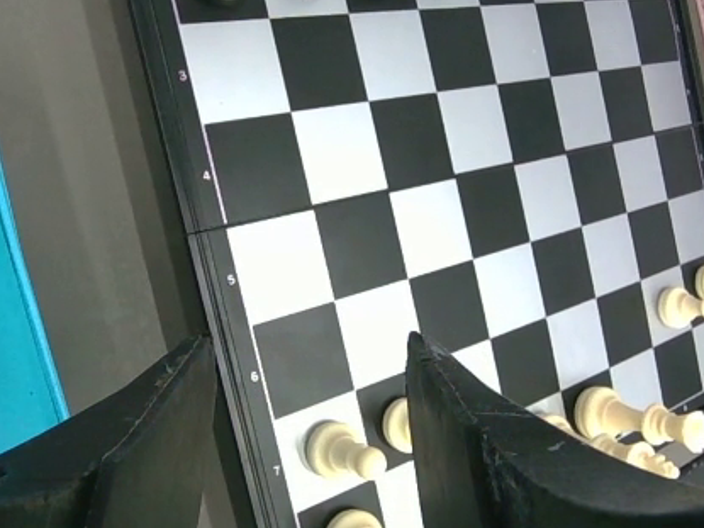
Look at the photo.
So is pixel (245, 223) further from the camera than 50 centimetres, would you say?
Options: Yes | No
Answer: No
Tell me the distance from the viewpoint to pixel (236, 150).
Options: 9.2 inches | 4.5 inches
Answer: 9.2 inches
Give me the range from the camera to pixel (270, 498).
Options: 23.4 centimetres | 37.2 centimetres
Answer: 23.4 centimetres
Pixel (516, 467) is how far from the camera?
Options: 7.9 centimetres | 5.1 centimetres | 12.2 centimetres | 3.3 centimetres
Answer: 7.9 centimetres
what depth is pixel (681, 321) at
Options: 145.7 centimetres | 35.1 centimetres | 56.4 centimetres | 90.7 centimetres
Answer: 35.1 centimetres
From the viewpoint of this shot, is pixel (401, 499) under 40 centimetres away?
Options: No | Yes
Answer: Yes
